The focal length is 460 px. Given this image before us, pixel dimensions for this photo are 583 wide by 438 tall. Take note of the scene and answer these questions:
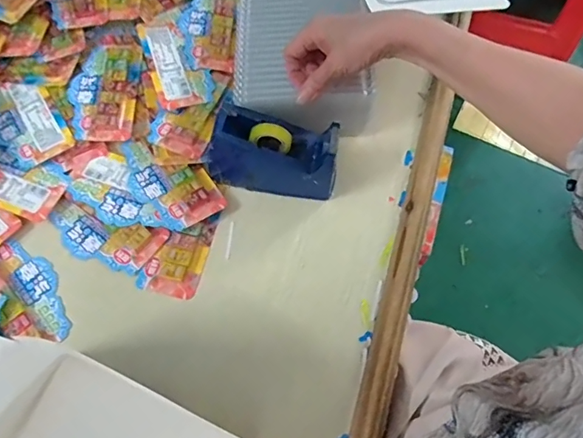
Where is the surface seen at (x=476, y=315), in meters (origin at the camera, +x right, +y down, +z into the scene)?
(0.455, 0.237, 1.137)

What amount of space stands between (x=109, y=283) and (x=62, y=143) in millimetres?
175

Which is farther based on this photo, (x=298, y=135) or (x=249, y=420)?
(x=298, y=135)

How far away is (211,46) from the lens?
0.576 metres

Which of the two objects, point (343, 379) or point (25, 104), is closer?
point (343, 379)

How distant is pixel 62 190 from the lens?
507 mm

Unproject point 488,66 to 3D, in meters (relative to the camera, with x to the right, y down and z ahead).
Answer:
(0.160, -0.123, 0.375)

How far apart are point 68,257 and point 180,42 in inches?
11.59

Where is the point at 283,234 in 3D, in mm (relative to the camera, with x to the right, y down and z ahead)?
(-9, 17, 504)

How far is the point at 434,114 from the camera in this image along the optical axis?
528 millimetres

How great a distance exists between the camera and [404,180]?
528 millimetres

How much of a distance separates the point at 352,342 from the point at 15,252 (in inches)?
14.21

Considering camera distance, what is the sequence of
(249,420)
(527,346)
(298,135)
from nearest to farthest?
1. (249,420)
2. (298,135)
3. (527,346)

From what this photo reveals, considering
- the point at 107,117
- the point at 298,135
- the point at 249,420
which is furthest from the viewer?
the point at 107,117

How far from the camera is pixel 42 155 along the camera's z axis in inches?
20.36

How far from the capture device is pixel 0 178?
20.04 inches

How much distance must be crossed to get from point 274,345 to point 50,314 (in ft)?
0.740

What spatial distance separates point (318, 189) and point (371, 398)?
0.212 meters

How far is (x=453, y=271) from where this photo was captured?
1.165 m

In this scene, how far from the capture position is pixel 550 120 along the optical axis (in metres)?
0.360

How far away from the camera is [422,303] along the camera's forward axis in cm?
114.9

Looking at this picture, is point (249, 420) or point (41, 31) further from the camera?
point (41, 31)

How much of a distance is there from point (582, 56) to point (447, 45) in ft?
4.757
